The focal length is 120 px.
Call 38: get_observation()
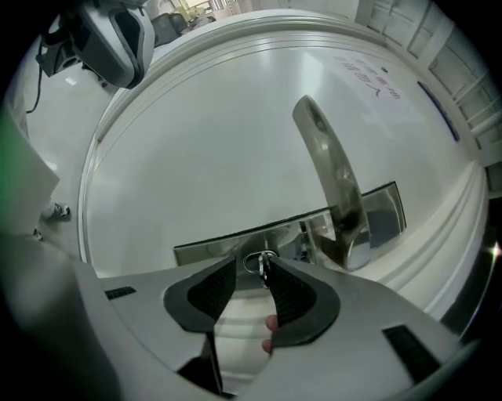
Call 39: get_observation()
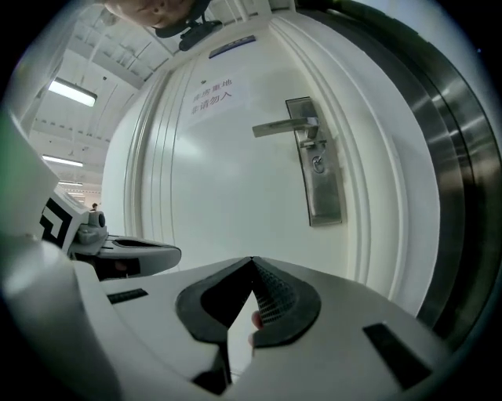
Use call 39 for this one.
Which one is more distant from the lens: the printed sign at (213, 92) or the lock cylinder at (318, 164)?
Farther: the printed sign
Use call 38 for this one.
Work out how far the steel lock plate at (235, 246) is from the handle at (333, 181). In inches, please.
About 4.4 inches, straight-line.
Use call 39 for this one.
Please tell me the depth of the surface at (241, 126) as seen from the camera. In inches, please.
Close to 11.9 inches.
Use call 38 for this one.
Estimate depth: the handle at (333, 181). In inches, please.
Estimated at 2.5 inches.
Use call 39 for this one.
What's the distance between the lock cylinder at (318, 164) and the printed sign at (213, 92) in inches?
About 18.2 inches apart.
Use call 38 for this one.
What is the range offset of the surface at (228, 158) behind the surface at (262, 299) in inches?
About 1.7 inches further away.
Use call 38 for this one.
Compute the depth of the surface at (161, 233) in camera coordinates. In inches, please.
Somewhere near 6.2 inches.
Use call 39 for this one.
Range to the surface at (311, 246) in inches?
Looks like 9.0 inches.
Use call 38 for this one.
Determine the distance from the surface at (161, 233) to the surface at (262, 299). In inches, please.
About 6.8 inches apart.
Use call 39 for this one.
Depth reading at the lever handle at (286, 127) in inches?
That's 7.8 inches.
